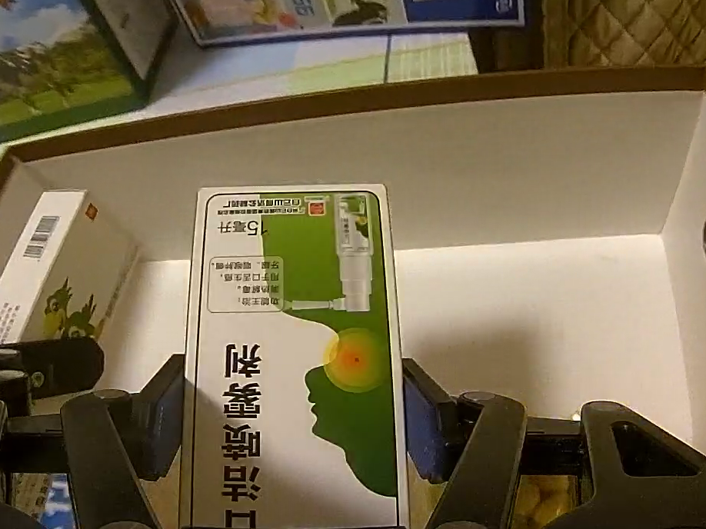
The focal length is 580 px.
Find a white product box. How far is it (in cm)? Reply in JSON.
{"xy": [295, 417], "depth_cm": 12.1}
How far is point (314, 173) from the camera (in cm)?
26.4
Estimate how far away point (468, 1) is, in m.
0.376
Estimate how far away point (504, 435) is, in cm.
8.0
